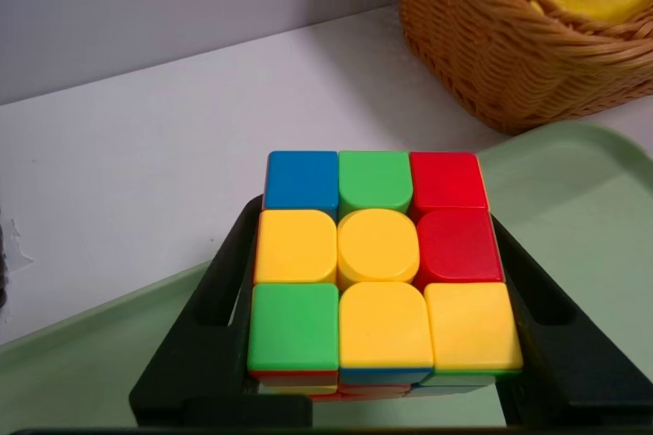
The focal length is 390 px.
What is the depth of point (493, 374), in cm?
8.2
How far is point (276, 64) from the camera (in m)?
0.270
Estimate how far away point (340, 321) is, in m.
0.085
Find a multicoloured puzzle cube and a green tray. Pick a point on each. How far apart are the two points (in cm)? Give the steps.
Multicoloured puzzle cube: pixel (383, 324), depth ≈ 8.4 cm
Green tray: pixel (614, 225), depth ≈ 19.8 cm
Difference across the image ≈ 13.5 cm
Depth difference = 19.8 − 8.4 = 11.4 cm
Distance = √(difference across the image² + depth difference²) = √(13.5² + 11.4²) = 17.7 cm
